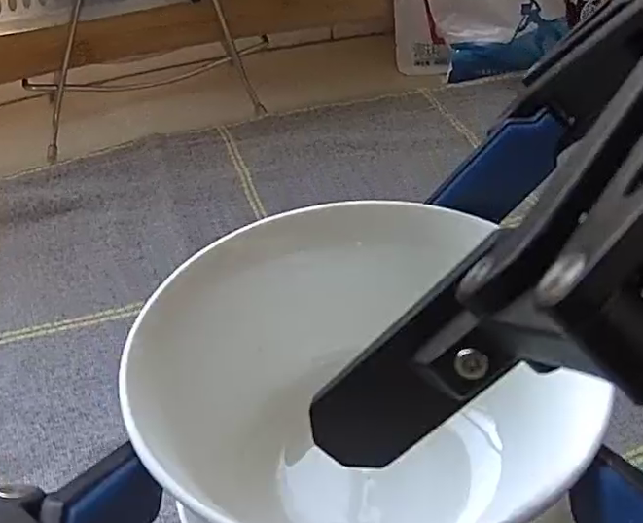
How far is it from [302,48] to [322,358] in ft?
1.456

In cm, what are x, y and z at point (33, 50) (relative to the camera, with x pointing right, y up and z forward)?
(-18.6, 13.5, 43.0)

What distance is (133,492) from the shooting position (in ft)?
0.408

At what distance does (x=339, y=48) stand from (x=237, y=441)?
1.557 feet

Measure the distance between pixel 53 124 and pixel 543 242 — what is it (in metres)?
0.425

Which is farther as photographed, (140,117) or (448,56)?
(448,56)

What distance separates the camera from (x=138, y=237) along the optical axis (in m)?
0.382

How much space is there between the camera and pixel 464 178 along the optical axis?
192 millimetres

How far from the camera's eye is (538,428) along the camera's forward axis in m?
0.149

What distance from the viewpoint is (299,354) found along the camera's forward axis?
0.186 metres

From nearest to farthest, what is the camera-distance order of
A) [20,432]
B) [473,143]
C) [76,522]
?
[76,522], [20,432], [473,143]

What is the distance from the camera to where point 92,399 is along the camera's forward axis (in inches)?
11.65

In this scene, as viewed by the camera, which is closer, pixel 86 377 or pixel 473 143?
pixel 86 377

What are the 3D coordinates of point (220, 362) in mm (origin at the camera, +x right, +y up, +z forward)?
(-24, -24, 172)

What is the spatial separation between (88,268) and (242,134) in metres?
0.151

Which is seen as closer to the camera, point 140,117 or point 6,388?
point 6,388

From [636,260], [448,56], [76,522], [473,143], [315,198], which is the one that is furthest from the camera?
[448,56]

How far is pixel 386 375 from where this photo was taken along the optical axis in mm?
118

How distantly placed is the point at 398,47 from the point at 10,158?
0.301 metres

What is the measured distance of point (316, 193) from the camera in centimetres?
41.3

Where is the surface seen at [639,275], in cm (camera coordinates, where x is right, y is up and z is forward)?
(3.4, -0.1, 7.3)

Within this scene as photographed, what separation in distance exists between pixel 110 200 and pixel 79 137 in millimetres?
91

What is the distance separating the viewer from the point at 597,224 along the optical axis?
7.7 centimetres
